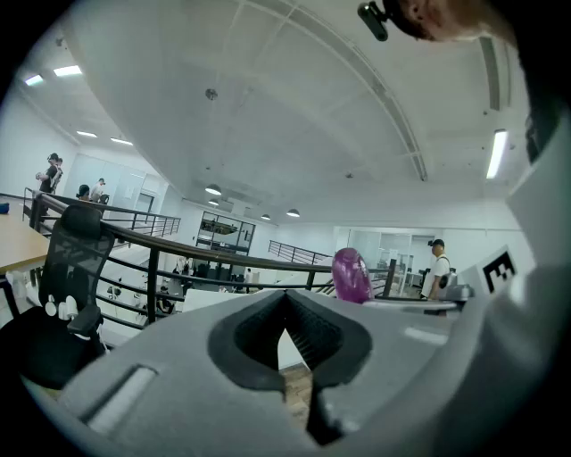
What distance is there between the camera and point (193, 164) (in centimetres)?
395.5

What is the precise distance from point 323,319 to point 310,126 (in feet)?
11.010

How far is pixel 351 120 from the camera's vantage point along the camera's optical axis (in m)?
2.174

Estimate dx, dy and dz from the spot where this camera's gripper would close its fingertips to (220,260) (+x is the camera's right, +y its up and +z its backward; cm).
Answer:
(-49.2, -19.1, -82.3)

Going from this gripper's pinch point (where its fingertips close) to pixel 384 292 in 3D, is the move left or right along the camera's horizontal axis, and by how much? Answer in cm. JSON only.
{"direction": "right", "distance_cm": 276.1}

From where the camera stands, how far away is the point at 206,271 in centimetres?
723.0

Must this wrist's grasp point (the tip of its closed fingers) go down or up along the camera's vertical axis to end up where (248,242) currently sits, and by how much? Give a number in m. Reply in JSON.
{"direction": "down", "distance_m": 0.787}

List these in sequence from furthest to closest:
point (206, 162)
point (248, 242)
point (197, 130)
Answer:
point (248, 242) → point (206, 162) → point (197, 130)

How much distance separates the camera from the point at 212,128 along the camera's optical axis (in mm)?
2624

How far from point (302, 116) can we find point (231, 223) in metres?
6.186

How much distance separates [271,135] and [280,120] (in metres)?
0.492

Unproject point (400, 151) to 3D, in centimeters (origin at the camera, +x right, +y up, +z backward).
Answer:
(277.4, 185.1, -242.7)

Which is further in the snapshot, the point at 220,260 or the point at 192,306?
the point at 220,260

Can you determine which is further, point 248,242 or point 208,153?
point 248,242

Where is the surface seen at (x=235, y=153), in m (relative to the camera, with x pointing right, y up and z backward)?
(-1.477, 2.183, -3.581)

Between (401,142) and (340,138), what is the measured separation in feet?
4.732

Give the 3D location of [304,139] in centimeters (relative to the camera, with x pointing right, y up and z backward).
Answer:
(45.3, 211.1, -289.1)

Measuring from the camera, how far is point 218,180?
5127 mm

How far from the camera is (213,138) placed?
2942 millimetres

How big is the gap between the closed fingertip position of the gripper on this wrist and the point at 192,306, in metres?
0.748

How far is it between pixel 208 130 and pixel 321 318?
407.9cm

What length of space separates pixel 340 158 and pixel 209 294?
153.71 inches

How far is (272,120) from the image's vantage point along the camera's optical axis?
2.452 meters

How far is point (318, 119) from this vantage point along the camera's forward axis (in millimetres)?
2298

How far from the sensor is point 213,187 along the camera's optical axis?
379.8 centimetres

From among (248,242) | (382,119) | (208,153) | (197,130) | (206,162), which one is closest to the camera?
(382,119)

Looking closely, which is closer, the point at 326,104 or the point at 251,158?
the point at 326,104
